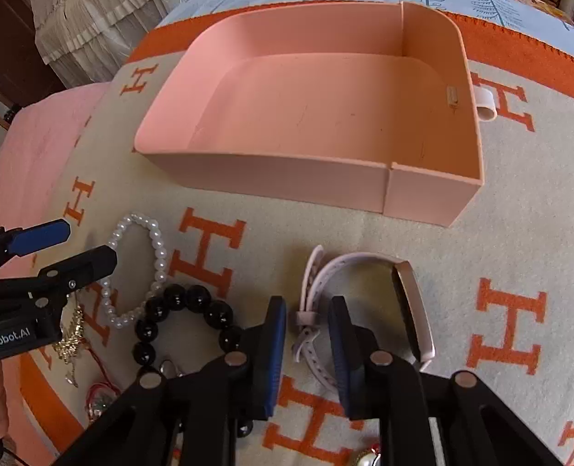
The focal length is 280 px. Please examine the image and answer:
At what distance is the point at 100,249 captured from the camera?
144 mm

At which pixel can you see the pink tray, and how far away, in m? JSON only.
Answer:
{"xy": [314, 163], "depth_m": 0.105}

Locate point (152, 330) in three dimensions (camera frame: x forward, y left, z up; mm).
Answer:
(145, 80, -57)

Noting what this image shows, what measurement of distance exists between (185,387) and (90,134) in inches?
12.14

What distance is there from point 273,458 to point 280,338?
0.084 m

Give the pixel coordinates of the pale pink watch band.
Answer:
(312, 327)

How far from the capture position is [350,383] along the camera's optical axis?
7.1 cm

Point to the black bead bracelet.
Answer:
(188,314)

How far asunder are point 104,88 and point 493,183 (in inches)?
31.84

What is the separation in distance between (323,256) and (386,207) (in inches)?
1.55

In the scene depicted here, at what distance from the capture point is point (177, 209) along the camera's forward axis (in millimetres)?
175

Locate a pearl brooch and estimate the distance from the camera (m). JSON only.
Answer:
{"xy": [367, 465], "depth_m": 0.098}

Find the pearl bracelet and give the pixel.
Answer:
(158,264)

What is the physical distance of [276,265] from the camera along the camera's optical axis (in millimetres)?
145

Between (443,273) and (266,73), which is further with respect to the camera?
(266,73)

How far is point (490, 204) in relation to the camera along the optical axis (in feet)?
0.397

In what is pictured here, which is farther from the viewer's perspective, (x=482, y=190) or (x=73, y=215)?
(x=73, y=215)

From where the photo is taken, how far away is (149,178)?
192 millimetres

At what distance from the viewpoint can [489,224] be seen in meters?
0.119

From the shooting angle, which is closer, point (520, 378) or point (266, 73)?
point (520, 378)

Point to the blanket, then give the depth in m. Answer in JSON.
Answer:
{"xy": [535, 246], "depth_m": 0.107}

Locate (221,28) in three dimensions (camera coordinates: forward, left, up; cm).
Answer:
(16.7, 5.3, 15.3)

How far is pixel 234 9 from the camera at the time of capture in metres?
0.249
